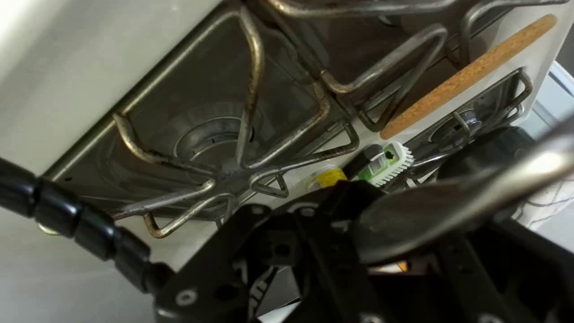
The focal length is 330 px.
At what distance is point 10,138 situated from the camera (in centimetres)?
19.8

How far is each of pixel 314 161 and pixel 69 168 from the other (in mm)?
225

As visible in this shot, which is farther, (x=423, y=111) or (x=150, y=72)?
(x=423, y=111)

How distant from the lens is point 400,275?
0.310 ft

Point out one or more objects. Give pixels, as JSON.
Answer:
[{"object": "blurred metal handle", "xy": [448, 215]}]

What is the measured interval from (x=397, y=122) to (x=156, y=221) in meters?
0.25

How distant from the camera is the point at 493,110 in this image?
53.5 centimetres

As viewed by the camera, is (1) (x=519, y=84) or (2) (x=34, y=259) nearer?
(2) (x=34, y=259)

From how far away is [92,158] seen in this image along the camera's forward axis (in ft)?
0.80

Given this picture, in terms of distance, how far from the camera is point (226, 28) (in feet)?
0.67

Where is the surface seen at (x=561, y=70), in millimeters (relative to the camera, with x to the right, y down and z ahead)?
(587, -199, 709)

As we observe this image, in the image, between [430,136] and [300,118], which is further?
[430,136]

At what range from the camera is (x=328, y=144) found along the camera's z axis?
0.39m

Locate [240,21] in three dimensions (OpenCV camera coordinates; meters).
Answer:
(-0.029, -0.085, 0.197)

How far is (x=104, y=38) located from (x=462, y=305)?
7.72 inches

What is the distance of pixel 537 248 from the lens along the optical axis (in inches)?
4.46

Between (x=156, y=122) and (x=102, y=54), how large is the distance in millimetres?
70

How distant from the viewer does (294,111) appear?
0.30 m
